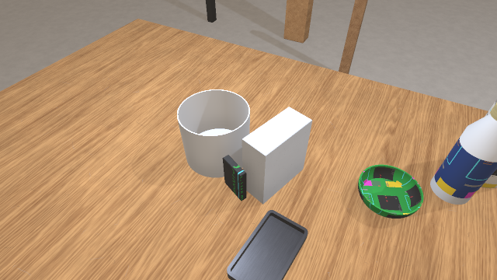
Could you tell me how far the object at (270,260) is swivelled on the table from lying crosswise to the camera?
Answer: 56°
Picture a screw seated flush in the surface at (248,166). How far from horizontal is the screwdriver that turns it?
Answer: 0°
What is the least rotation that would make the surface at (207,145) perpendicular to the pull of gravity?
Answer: 90°
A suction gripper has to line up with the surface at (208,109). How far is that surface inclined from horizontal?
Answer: 90°
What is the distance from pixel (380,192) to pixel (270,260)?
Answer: 0.19 meters
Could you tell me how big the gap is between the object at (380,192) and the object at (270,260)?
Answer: 0.09 meters
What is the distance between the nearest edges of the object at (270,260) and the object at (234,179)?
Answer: 0.04 meters
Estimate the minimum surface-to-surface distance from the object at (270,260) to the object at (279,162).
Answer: 0.02 meters
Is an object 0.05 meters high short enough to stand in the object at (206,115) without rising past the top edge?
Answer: yes
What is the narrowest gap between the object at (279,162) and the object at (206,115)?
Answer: 0.03 meters
